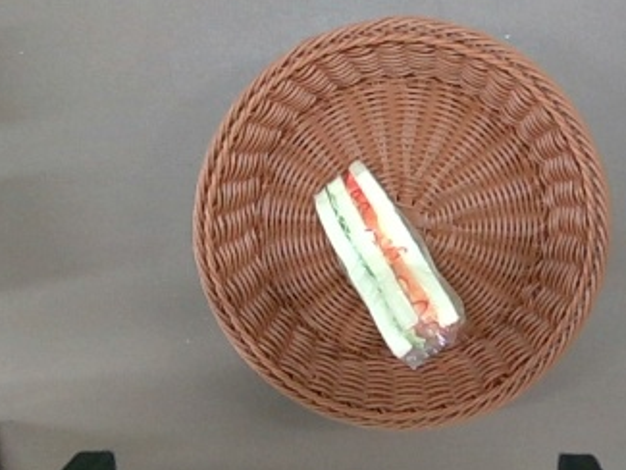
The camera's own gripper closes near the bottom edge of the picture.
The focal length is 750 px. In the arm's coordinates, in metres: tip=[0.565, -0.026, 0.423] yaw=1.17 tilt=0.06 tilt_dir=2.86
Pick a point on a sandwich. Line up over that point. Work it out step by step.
Sandwich: at (390, 261)
Going straight down, the gripper lands at: (380, 248)
Offset right in the picture ≈ 0.007 m
Offset up in the picture ≈ -0.008 m
Picture right, in the arm's axes = (cos(yaw), sin(yaw)) = (cos(1.17), sin(1.17)) = (0.390, 0.921)
Picture up, in the arm's axes = (-sin(yaw), cos(yaw)) = (-0.921, 0.390)
Move = offset right × picture right + offset up × picture up = 0.007 × (0.390, 0.921) + (-0.008) × (-0.921, 0.390) = (0.010, 0.003) m
Target = tip + move = (0.565, -0.026) + (0.010, 0.003) = (0.575, -0.023) m
Length of the move = √(0.010² + 0.003²) = 0.010 m
Lined up to begin with (within 0.02 m)? 0.010 < 0.02, so yes
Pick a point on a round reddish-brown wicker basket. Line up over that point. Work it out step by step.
Round reddish-brown wicker basket: at (260, 274)
Going straight down, the gripper lands at: (380, 248)
Offset right in the picture ≈ -0.093 m
Offset up in the picture ≈ -0.029 m
Picture right, in the arm's axes = (cos(yaw), sin(yaw)) = (cos(1.17), sin(1.17)) = (0.390, 0.921)
Picture up, in the arm's axes = (-sin(yaw), cos(yaw)) = (-0.921, 0.390)
Move = offset right × picture right + offset up × picture up = -0.093 × (0.390, 0.921) + (-0.029) × (-0.921, 0.390) = (-0.010, -0.097) m
Target = tip + move = (0.565, -0.026) + (-0.010, -0.097) = (0.555, -0.123) m
Length of the move = √((-0.010)² + (-0.097)²) = 0.098 m
Lined up to begin with (within 0.02 m)? 0.098 ≥ 0.02, so no
